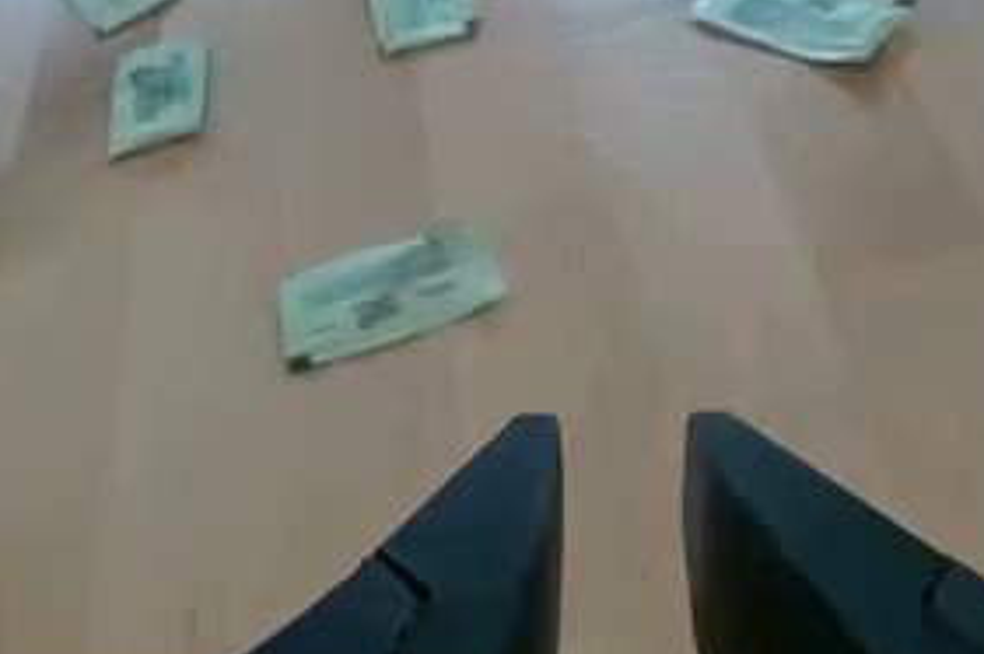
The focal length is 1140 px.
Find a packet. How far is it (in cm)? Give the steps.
Pixel: (390, 288)
Endpoints: (279, 329), (495, 257)
Apparent span = √((495 − 279)² + (329 − 257)²) = 228 px
Physical span ≈ 6.2 cm
Distance from the camera = focal length × physical span / apparent span = 1140 × 6.2 / 228 = 31.0 cm
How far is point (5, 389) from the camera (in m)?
0.315
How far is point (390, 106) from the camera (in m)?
0.366
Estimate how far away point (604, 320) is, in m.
0.291
